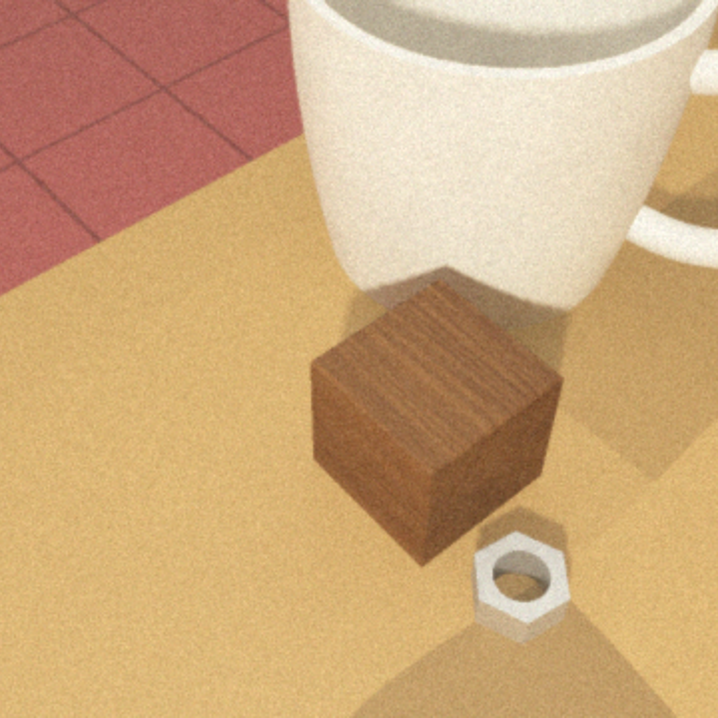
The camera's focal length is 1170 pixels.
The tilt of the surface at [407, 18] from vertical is 6 degrees.
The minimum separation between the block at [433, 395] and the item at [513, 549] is 0.8 cm.
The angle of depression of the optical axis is 51 degrees.
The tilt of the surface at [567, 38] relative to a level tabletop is 83 degrees.
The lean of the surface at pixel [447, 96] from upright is 1 degree.
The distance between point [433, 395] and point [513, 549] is 3.9 cm.
